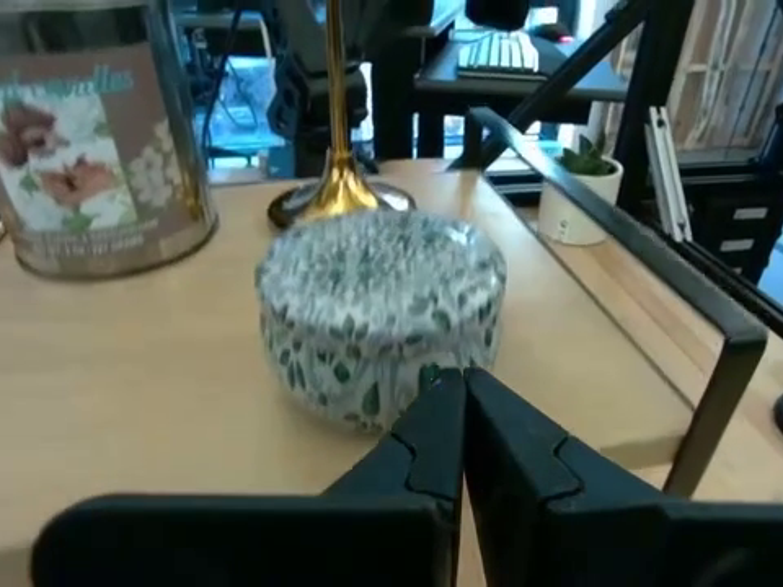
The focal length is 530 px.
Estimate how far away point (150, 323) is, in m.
0.17
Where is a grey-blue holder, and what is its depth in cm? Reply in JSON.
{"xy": [379, 318], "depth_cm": 11.0}
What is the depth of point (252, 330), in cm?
17.1
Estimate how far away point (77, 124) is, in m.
0.17
